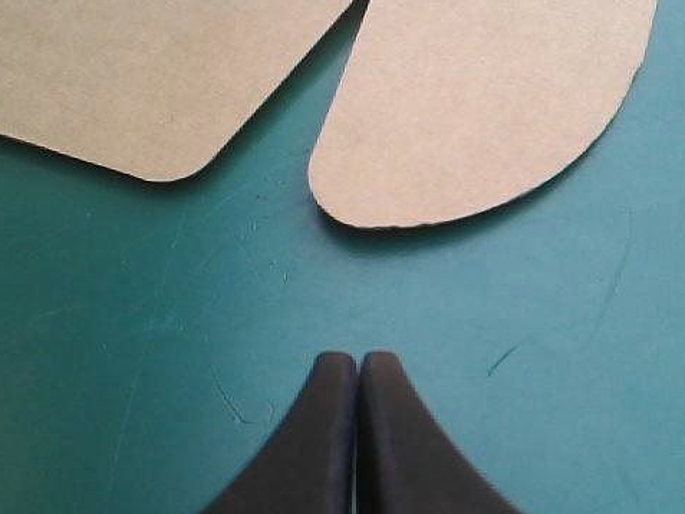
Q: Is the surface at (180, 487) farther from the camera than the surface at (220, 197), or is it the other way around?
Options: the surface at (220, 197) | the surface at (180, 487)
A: the surface at (220, 197)
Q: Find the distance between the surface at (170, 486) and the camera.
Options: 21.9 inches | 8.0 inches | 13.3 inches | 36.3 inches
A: 8.0 inches
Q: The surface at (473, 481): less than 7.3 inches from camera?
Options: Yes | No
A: Yes
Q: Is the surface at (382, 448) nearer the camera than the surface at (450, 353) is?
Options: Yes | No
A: Yes
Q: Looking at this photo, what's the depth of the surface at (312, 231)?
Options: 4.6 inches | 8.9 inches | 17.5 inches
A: 8.9 inches
